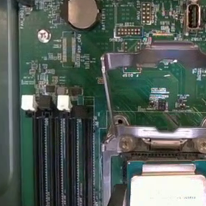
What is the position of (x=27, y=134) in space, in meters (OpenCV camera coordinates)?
(-0.046, 0.020, 0.181)

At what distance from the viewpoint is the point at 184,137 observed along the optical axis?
6.32 inches

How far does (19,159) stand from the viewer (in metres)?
0.18

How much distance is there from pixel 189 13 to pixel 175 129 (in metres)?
0.07

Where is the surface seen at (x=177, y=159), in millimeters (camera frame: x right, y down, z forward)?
(42, 32, 156)

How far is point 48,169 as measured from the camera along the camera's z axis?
0.588ft

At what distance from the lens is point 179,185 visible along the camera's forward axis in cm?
13.4

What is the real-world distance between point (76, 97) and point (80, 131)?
0.070ft

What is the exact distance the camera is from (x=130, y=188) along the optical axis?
0.14 m

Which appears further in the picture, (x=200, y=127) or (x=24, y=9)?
(x=24, y=9)

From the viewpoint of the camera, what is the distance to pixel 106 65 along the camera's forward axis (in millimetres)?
125

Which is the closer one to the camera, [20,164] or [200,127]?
[200,127]

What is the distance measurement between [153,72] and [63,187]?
0.09 m

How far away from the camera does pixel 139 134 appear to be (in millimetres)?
164

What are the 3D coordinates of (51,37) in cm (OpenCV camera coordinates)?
(-3.1, -4.0, 17.9)

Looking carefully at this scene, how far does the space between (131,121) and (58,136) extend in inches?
1.78

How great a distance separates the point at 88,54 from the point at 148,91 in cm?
4.3

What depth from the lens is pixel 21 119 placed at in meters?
0.18

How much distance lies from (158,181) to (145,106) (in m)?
0.05

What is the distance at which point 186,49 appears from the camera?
113 millimetres
